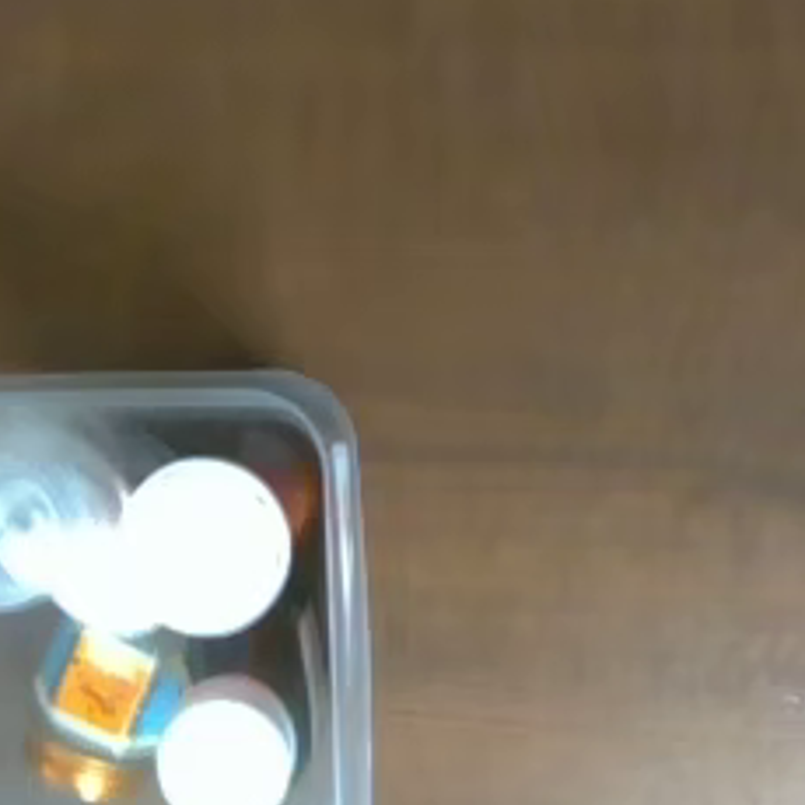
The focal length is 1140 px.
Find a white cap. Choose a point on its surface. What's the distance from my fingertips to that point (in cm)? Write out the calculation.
Where the fingertips would meet: at (291, 777), depth ≈ 9.5 cm
White cap: at (229, 733), depth ≈ 25.1 cm
Ahead = object depth − fingertip depth = 25.1 − 9.5 = 15.6 cm
Right of the fingertips ≈ -1.4 cm
Down from the fingertips ≈ 4.8 cm
Straight-line distance = √(ahead² + right² + down²) = √(15.6² + (-1.4)² + 4.8²) = 16.4 cm
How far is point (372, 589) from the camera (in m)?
0.363
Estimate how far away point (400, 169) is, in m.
0.369
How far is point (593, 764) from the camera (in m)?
0.354
